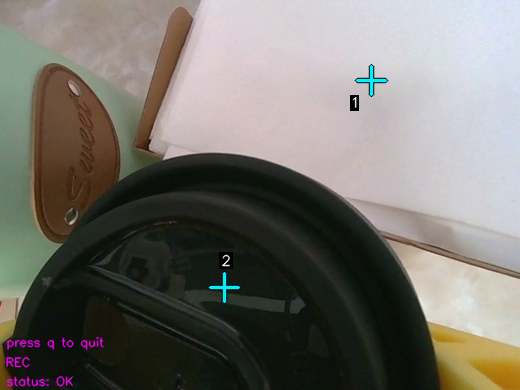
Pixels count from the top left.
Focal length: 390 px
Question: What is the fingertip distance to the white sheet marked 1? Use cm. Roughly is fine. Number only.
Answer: 10

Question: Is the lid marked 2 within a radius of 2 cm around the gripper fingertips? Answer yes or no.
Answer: no

